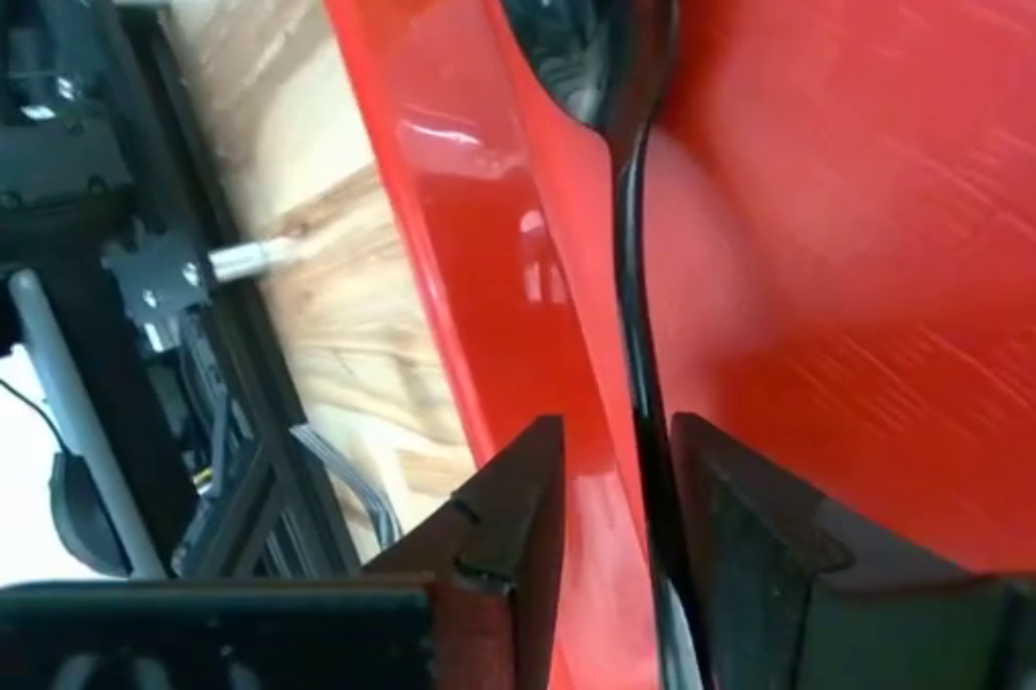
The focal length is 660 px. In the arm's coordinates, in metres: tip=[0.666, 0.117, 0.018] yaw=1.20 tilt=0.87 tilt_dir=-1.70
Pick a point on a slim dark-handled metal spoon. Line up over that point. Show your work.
Slim dark-handled metal spoon: pixel (587, 7)
Spot straight below the gripper: (675, 409)
Offset right in the image ≈ -0.021 m
Offset up in the image ≈ 0.063 m
Image right, in the arm's axes = (cos(yaw), sin(yaw)) = (cos(1.20), sin(1.20)) = (0.362, 0.932)
Image up, in the arm's axes = (-sin(yaw), cos(yaw)) = (-0.932, 0.362)
Move = offset right * image right + offset up * image up = -0.021 * (0.362, 0.932) + 0.063 * (-0.932, 0.362) = (-0.066, 0.003) m
New position = tip + move = (0.666, 0.117) + (-0.066, 0.003) = (0.600, 0.120) m
Distance to move = sqrt((-0.066)^2 + 0.003^2) = 0.066 m
Lined up before the move (within 0.02 m)? 0.066 >= 0.02, so no
